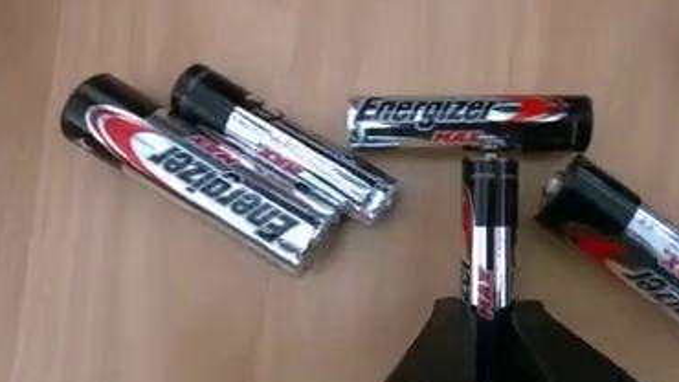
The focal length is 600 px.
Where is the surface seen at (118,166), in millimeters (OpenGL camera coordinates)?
(-39, 4, -116)

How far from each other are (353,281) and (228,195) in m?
0.028

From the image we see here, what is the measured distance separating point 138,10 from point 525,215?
3.34 inches

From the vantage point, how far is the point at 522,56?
0.111 m

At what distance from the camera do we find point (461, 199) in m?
0.112

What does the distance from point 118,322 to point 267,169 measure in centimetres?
4.3

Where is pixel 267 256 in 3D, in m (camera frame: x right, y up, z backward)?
(-0.013, -0.012, -0.110)

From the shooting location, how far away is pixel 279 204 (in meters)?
0.110

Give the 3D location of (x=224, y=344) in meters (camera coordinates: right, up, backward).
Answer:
(-0.022, -0.030, -0.118)

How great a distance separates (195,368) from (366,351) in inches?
1.31

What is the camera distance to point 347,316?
0.114m

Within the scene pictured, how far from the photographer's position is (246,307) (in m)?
0.118

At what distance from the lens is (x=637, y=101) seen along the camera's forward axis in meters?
0.107

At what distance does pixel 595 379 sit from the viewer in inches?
2.71

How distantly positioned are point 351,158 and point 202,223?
3.2 cm

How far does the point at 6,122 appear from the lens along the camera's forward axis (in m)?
0.128

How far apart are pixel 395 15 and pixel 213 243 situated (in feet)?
0.184

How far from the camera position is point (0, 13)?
0.130m
